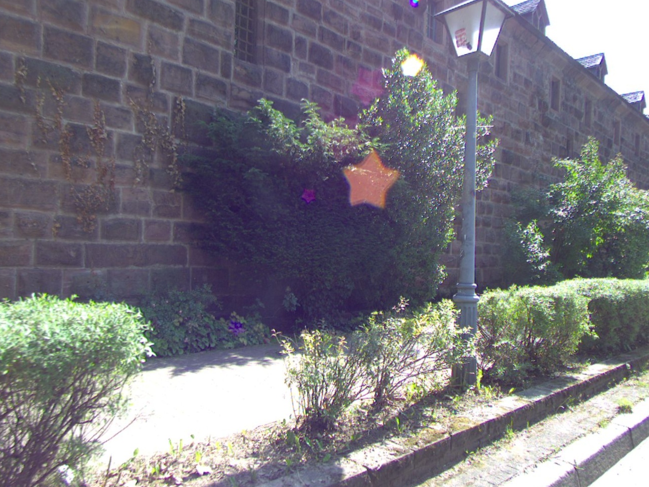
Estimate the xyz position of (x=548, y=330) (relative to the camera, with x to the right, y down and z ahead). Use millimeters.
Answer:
(2051, 779, 4856)

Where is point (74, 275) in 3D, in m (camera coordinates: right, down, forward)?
(-3.54, 0.43, 6.70)

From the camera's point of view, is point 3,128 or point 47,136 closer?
point 3,128

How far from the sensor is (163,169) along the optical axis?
771cm

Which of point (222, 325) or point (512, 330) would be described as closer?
point (512, 330)

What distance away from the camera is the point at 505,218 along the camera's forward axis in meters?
16.7

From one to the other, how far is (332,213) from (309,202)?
440mm

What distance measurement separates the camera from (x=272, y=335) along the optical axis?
7915 mm

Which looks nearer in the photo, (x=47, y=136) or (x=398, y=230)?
(x=47, y=136)

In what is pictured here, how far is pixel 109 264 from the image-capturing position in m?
7.10

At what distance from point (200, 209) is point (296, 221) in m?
1.66

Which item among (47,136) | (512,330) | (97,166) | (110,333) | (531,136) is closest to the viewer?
(512,330)

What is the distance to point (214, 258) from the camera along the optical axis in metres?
8.21

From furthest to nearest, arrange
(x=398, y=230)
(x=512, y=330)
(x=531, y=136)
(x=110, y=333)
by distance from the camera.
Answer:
1. (x=531, y=136)
2. (x=398, y=230)
3. (x=110, y=333)
4. (x=512, y=330)

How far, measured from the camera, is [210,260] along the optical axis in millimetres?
8406

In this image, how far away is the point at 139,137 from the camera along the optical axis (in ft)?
24.4

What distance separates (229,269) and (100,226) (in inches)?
95.6

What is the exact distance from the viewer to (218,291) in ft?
28.0

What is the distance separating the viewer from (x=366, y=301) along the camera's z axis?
11.6 meters

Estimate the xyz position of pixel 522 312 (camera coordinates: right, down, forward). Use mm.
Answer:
(1995, 678, 5311)

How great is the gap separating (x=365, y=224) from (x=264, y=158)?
2.19m

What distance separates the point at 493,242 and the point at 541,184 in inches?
163

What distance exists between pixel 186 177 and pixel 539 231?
12110 mm
